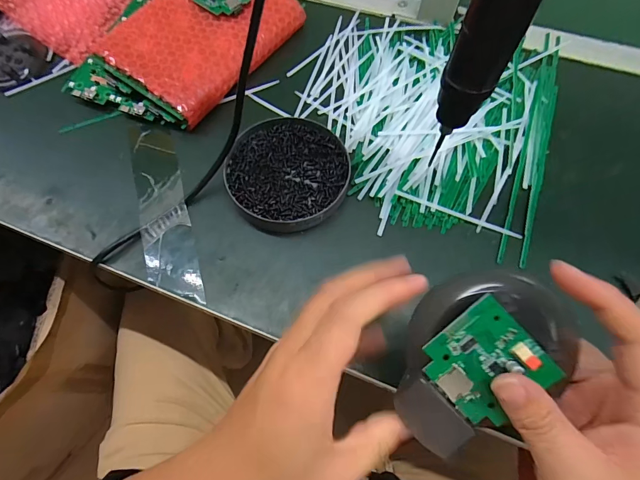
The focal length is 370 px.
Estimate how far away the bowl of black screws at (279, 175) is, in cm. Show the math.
Edges: (223, 173), (351, 173)
Real size ≈ 11.9 cm
Size in pixels = 351 − 223 = 128 px
Depth = focal length × real size ÷ size in pixels = 370 × 11.9 ÷ 128 = 34.4 cm
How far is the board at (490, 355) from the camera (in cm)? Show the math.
Edges: (431, 339), (509, 422)
Real size ≈ 6.0 cm
Size in pixels = √((509 − 431)² + (422 − 339)²) = 114 px
Depth = focal length × real size ÷ size in pixels = 370 × 6.0 ÷ 114 = 19.5 cm
